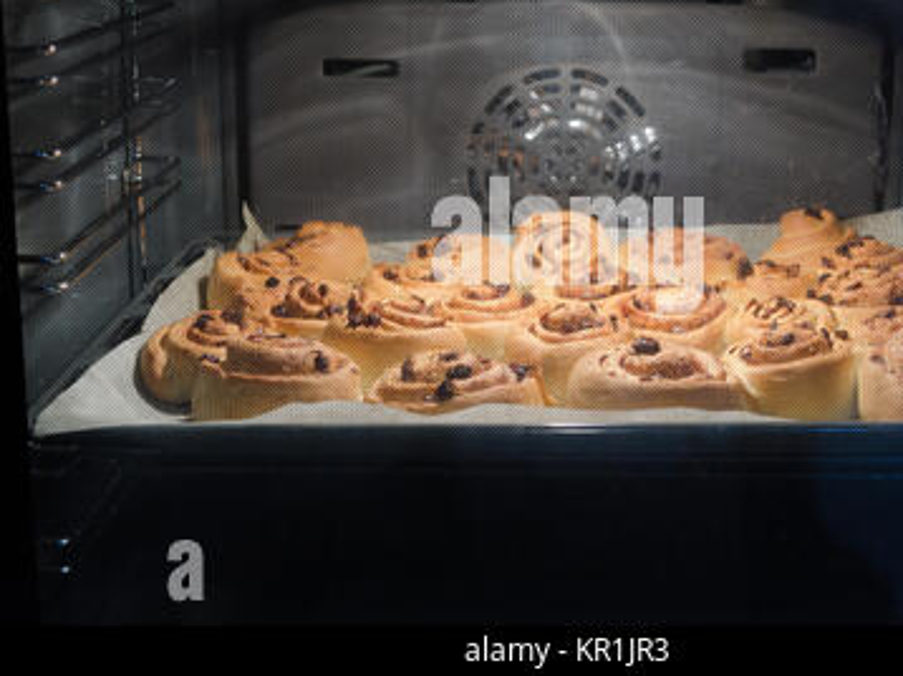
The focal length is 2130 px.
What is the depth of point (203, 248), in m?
1.64
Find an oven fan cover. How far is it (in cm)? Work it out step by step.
Location: (563, 137)
Edges: (470, 134), (659, 145)
Size in the image = √((659 − 470)² + (145 − 134)²) = 189 px
Physical size ≈ 13.5 cm
Depth = focal length × physical size / size in the image = 2130 × 13.5 / 189 = 152.1 cm
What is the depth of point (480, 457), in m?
1.41
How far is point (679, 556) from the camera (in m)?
1.43
